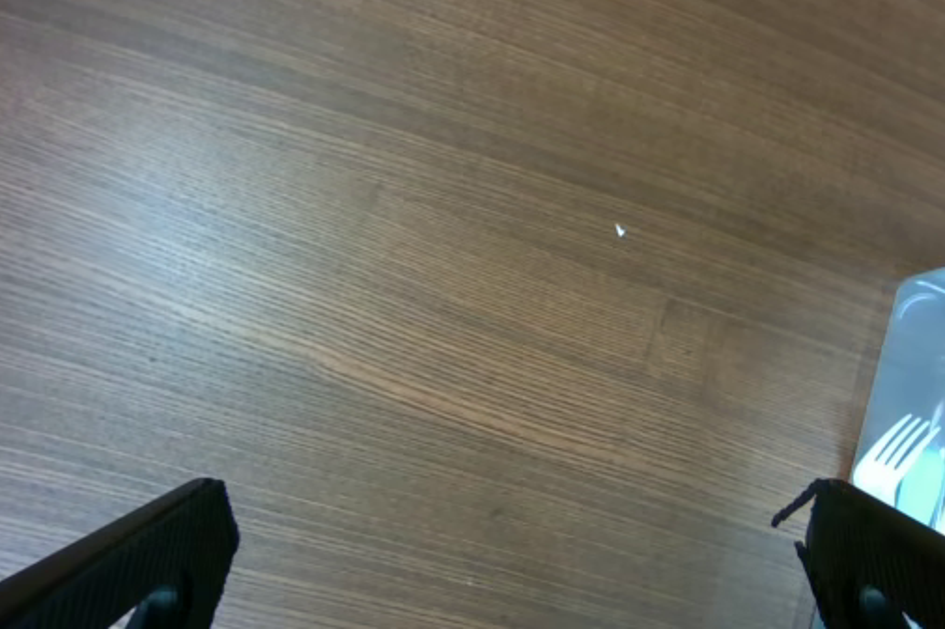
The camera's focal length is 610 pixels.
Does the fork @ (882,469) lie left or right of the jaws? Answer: right
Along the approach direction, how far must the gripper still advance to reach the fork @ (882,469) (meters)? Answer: approximately 0.187m
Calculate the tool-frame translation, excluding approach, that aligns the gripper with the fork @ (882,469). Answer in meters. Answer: 0.200m to the right, then 0.162m down
